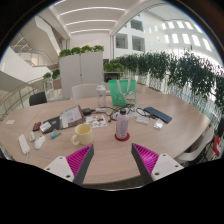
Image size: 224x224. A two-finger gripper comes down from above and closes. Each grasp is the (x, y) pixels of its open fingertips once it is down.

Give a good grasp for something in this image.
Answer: [[114, 115], [128, 114]]

